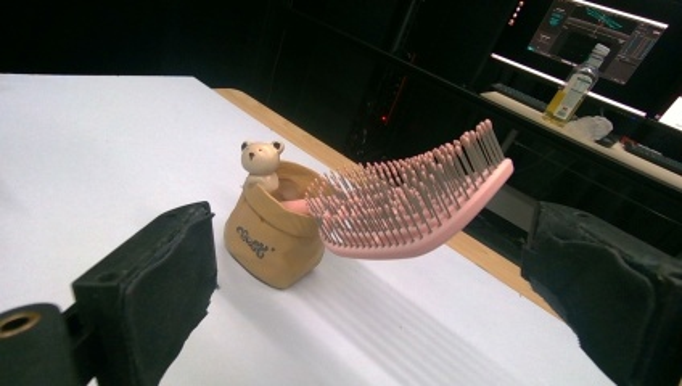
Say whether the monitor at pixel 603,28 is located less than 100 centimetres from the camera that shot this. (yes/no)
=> no
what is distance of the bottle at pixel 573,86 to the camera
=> about 106.0 centimetres
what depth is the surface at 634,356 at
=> about 6.0 centimetres
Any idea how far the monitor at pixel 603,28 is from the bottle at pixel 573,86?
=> about 39.3 centimetres
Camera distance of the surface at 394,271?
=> about 34.9 centimetres
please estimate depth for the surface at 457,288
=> about 35.8 centimetres
